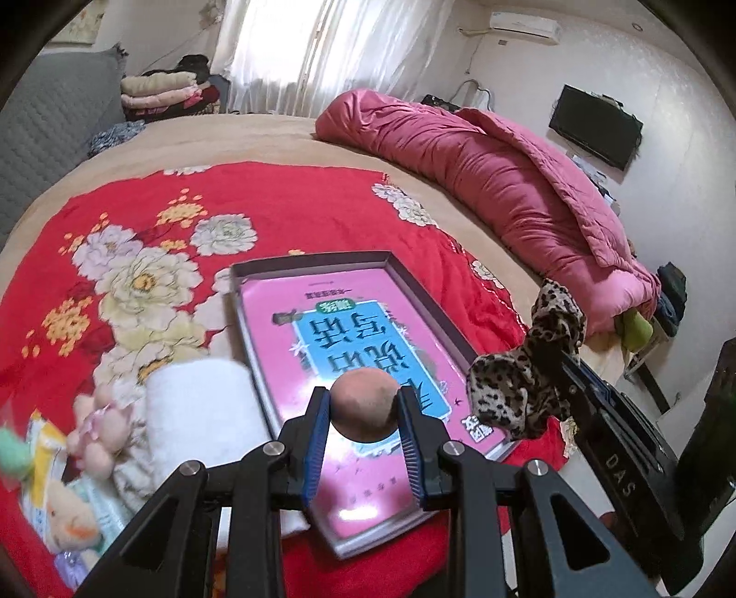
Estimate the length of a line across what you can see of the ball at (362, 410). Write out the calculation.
Actual span: about 3.5 cm
Opposite edges: (360, 443), (366, 367)
Span in the image = sqrt((366 - 360)^2 + (443 - 367)^2) = 76 px
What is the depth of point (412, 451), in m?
0.083
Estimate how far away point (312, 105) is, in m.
2.094
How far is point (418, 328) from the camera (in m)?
0.346
